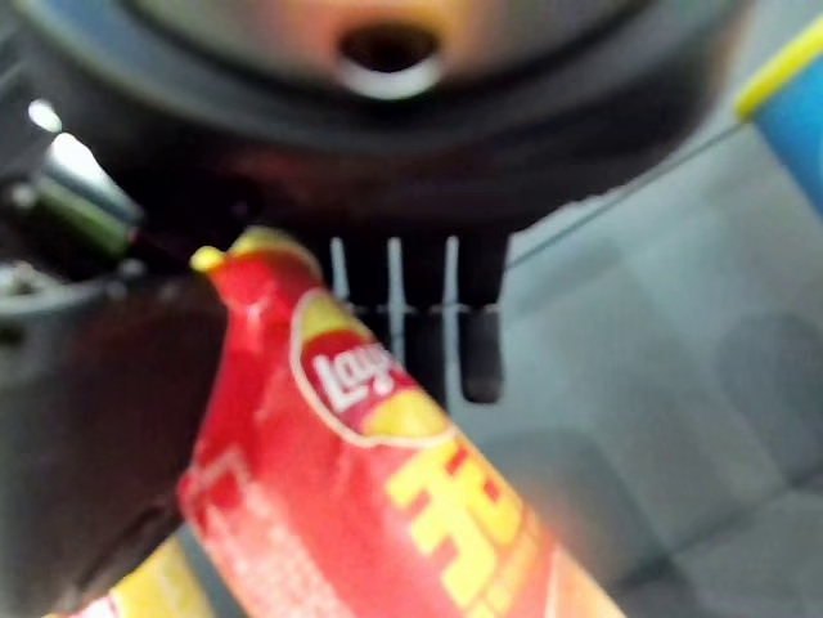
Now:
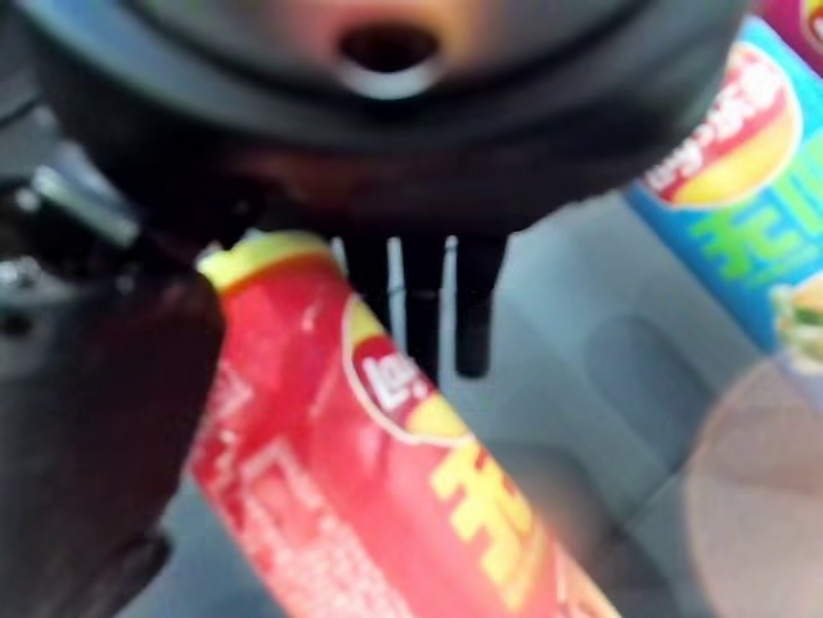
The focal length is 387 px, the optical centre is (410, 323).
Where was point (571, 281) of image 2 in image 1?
[715, 267]
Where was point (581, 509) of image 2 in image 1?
[683, 504]
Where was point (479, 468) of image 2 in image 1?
moved
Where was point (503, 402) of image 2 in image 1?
[614, 387]
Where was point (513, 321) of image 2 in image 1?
[638, 305]
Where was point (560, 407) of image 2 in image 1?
[677, 401]
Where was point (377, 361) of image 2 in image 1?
moved
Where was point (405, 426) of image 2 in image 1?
moved
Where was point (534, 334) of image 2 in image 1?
[660, 321]
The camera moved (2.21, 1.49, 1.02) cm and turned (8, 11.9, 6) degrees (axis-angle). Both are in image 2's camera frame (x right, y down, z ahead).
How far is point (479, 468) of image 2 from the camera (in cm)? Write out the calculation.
Same point in image 1: it moved, so can't triangulate
Depth by eye ≈ 9.5 cm
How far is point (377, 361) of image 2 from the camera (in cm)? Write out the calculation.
Same point in image 1: it moved, so can't triangulate
Depth by eye ≈ 9.8 cm
